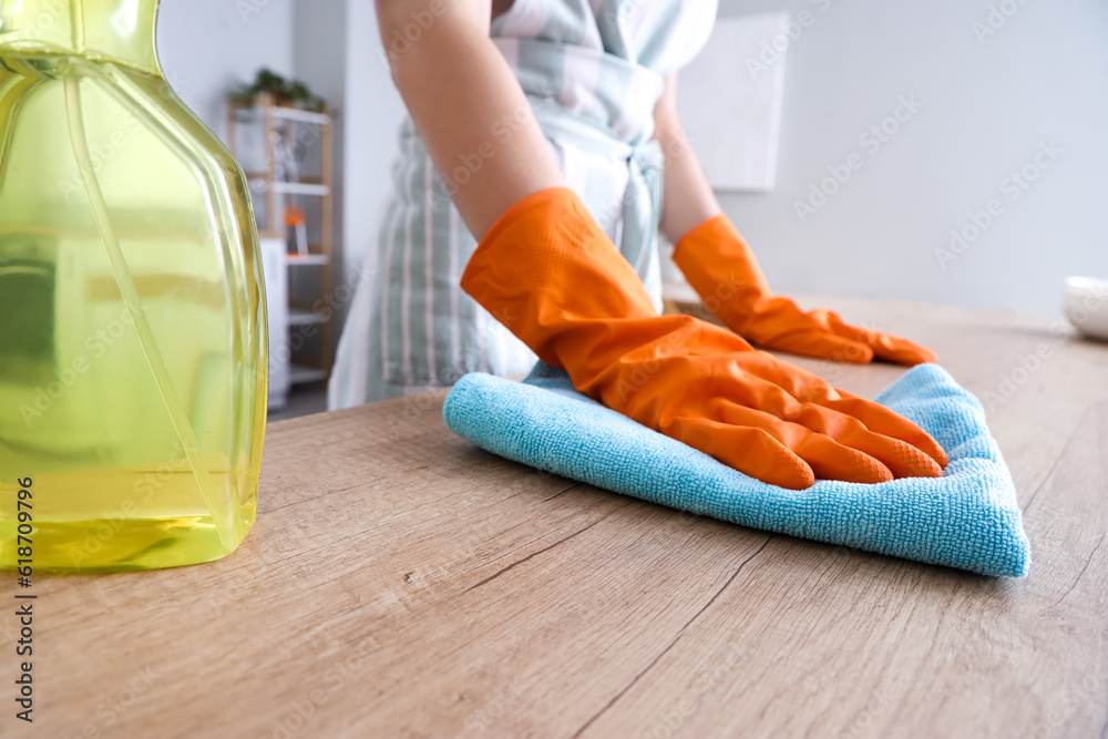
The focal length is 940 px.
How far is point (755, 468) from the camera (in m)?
0.47
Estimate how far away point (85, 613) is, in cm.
37.4
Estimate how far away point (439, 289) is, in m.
0.79
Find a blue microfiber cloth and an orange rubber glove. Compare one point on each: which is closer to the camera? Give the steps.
Blue microfiber cloth: pixel (721, 491), depth ≈ 45.1 cm
Orange rubber glove: pixel (678, 357), depth ≈ 53.5 cm
Depths: 45.1 < 53.5
Answer: blue microfiber cloth
